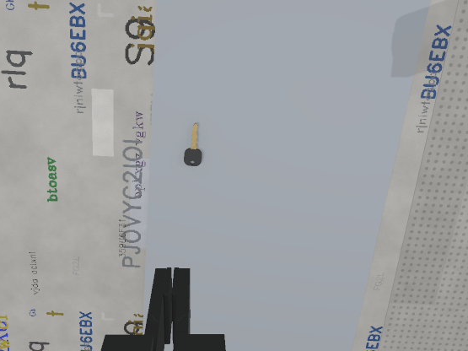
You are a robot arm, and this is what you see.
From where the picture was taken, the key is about 444 millimetres away.
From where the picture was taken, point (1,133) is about 445 millimetres away.
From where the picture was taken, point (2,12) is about 408 millimetres away.
